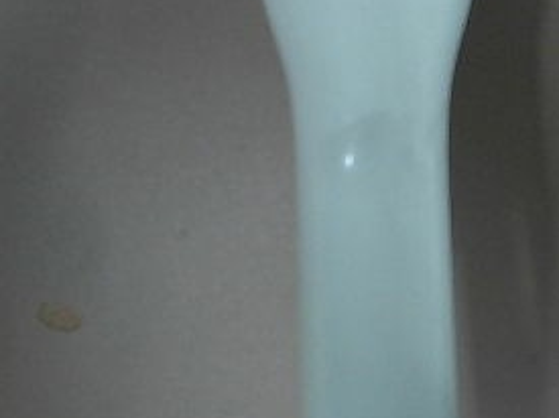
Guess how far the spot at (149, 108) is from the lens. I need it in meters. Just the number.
0.211
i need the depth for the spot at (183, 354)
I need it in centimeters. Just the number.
22.8
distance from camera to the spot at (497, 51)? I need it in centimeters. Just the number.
20.3
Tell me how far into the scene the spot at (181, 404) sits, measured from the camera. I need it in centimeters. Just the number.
23.2
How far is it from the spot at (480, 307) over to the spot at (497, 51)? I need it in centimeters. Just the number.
6.0
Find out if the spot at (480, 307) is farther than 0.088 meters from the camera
Yes.
